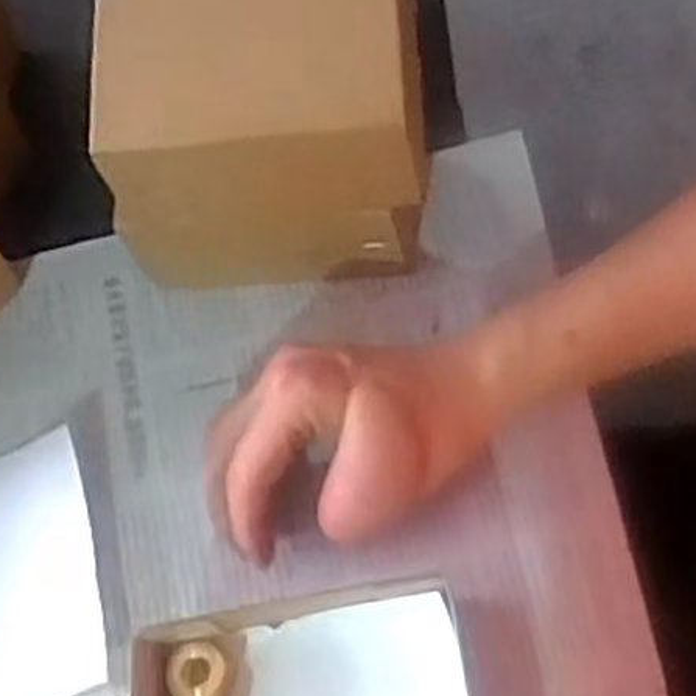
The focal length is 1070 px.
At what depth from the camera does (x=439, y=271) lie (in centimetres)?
49.8

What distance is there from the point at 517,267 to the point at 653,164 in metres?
0.851

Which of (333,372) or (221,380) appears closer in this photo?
(333,372)

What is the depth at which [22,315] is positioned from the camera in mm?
521

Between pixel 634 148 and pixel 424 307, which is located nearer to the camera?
pixel 424 307

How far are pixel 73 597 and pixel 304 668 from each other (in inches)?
4.27

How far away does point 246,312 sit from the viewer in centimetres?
50.3

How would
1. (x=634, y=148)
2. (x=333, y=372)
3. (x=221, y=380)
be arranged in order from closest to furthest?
1. (x=333, y=372)
2. (x=221, y=380)
3. (x=634, y=148)

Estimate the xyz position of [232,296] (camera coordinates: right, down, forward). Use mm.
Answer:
(-51, -23, 508)

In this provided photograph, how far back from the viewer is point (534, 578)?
44.3cm

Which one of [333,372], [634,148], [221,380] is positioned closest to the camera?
[333,372]

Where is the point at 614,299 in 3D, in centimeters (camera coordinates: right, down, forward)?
(10.9, -2.0, 42.9)

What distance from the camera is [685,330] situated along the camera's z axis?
440 mm

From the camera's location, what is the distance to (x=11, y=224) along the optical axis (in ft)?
1.702

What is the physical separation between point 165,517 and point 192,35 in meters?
0.198

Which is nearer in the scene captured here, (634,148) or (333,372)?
(333,372)

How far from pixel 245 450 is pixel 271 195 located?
0.335 ft

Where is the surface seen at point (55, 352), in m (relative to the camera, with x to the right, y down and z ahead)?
(-0.129, 0.002, 0.511)

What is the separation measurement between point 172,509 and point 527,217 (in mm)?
211

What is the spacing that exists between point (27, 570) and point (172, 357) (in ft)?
0.351

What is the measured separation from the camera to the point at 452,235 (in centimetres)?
51.5

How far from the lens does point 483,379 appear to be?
1.380ft

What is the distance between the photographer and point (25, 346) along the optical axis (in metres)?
0.515
